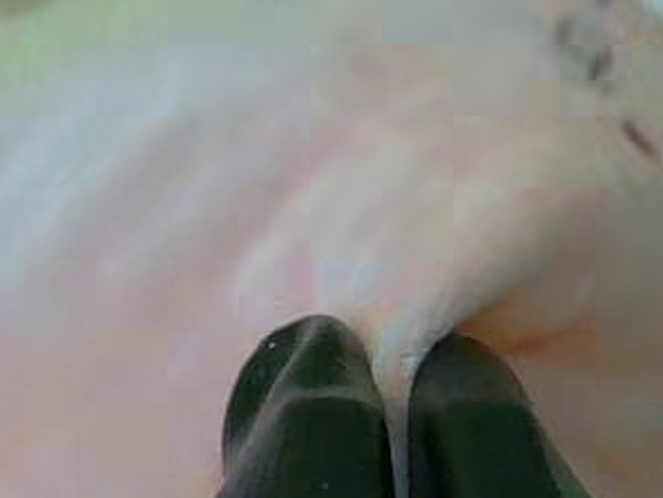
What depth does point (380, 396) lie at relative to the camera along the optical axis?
0.266 ft

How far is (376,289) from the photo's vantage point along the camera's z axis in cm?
9.7

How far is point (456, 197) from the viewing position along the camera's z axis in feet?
0.379

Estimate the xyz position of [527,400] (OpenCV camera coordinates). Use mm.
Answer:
(17, 14, 80)

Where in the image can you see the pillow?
(264,249)

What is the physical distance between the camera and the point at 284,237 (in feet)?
0.462

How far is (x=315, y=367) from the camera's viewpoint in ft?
0.266

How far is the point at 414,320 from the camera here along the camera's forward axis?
92 mm

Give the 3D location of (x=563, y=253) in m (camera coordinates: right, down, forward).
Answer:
(0.028, 0.001, 0.109)

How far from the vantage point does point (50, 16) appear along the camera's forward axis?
2.986 feet

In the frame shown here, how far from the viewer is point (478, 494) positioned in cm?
6.5
